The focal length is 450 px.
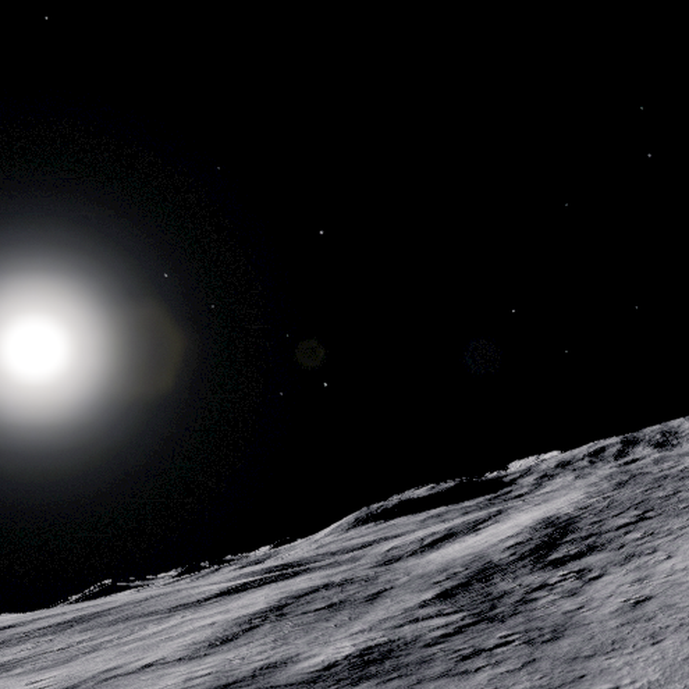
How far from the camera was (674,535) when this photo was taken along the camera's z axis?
20.5 m

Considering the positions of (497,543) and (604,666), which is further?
(497,543)

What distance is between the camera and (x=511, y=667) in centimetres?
1114

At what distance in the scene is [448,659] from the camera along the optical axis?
1302cm

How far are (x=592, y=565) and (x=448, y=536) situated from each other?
28.5 m

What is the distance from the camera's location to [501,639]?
13.6 meters

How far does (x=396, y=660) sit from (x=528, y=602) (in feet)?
22.1

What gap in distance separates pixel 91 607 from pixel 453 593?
64.9 meters

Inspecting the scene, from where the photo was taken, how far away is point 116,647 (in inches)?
1192

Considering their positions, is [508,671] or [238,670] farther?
[238,670]

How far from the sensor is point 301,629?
71.8 feet

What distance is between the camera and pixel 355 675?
1342 centimetres

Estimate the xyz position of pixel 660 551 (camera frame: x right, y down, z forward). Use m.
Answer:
(14.40, 9.56, 18.58)

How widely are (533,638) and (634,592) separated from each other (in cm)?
484

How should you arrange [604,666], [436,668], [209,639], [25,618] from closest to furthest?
[604,666]
[436,668]
[209,639]
[25,618]

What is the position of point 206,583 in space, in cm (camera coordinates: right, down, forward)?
(-2138, 3887, 7224)

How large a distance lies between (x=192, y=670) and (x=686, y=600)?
62.1ft

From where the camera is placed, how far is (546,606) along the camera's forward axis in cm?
1602

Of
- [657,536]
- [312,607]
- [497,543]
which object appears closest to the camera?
[657,536]

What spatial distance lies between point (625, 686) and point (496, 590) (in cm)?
1241

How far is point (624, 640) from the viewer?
36.1 ft

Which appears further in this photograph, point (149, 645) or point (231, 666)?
point (149, 645)

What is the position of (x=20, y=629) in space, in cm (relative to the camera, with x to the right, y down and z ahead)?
(-3865, 3504, 5673)
